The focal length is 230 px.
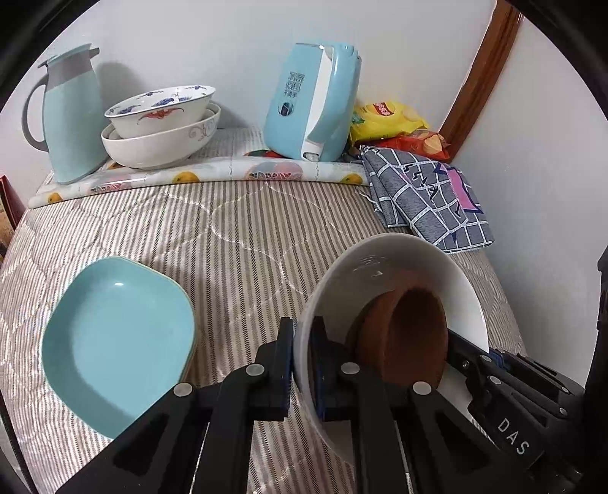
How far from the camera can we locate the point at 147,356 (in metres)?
0.153

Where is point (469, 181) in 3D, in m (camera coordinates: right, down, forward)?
(0.463, -0.228, 0.487)

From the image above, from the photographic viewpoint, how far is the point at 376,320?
9.8 centimetres

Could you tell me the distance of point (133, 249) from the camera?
0.701ft

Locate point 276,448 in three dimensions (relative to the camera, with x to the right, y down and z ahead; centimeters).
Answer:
(-2.0, 15.1, 14.6)

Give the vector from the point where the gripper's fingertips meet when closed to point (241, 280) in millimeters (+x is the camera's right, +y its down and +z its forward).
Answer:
(-58, -19, 96)

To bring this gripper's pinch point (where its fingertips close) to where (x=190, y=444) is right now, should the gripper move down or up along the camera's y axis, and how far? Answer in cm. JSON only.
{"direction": "down", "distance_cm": 2.0}

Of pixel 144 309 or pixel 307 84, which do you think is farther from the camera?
pixel 307 84

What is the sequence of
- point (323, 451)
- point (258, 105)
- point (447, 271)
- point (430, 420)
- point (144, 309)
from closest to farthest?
point (430, 420), point (447, 271), point (323, 451), point (144, 309), point (258, 105)

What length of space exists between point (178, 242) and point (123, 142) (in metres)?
0.154

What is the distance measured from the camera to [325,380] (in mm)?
74

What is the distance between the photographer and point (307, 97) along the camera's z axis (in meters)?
0.268

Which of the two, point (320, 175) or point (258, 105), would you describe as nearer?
point (320, 175)

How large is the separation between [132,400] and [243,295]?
0.145 meters

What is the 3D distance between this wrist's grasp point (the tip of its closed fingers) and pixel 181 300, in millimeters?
100

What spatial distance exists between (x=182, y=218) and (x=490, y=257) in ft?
2.169

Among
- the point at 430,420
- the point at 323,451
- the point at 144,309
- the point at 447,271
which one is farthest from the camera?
the point at 144,309

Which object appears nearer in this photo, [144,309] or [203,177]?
[144,309]

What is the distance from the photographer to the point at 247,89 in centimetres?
34.8

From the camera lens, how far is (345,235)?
29.6 centimetres

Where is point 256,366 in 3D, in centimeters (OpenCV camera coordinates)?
(-1.6, 3.8, 8.0)

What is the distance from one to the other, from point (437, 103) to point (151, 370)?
756 millimetres

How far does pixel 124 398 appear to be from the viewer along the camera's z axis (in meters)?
0.124

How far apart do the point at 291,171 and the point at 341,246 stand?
0.129 meters

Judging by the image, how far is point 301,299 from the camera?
231mm

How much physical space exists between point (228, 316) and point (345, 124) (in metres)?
0.331

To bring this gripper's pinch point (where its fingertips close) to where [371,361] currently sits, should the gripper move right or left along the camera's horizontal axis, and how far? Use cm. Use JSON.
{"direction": "right", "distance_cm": 3.1}
